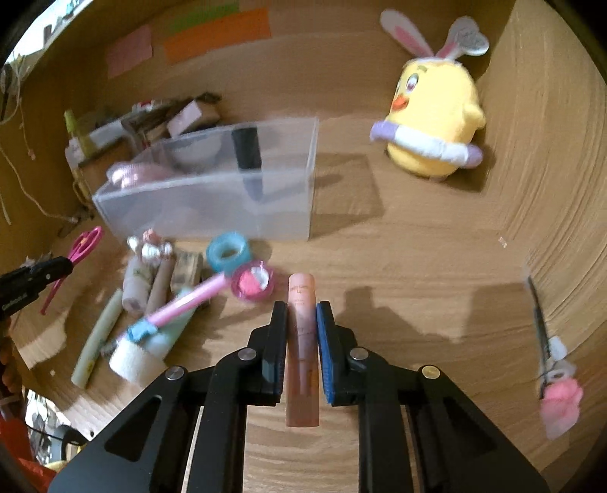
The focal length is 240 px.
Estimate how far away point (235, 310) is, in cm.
17.0
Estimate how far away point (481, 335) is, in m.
0.129
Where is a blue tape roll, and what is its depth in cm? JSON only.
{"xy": [230, 242], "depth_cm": 20.3}
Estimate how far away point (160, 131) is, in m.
0.314
